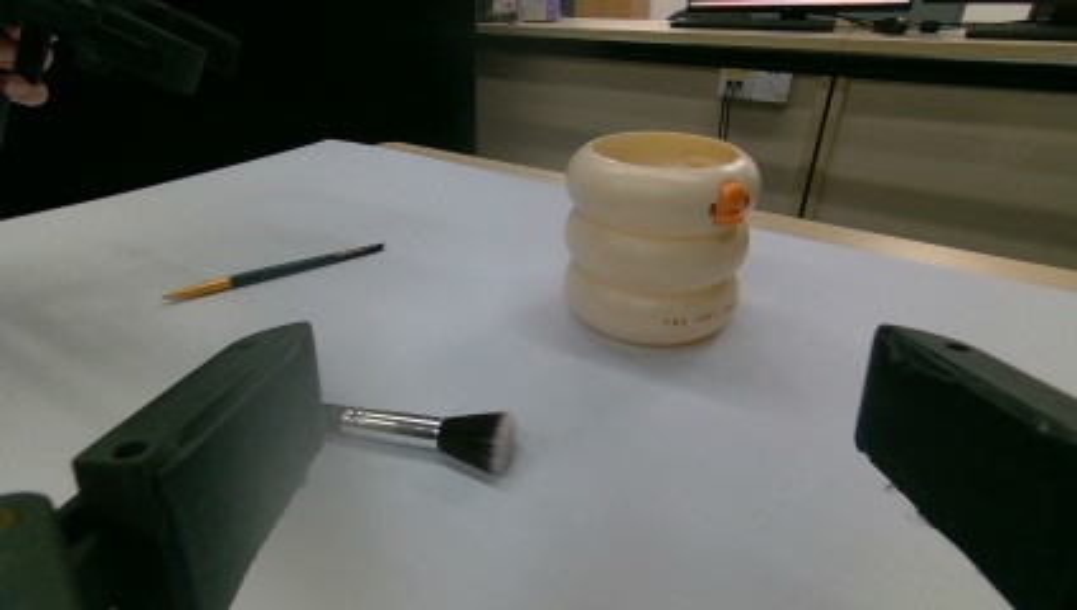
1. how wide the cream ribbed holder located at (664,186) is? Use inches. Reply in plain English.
Edge to edge, the cream ribbed holder located at (664,186) spans 3.8 inches.
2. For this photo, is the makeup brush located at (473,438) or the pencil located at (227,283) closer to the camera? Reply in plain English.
In the depth comparison of the makeup brush located at (473,438) and the pencil located at (227,283), the closer one is the makeup brush.
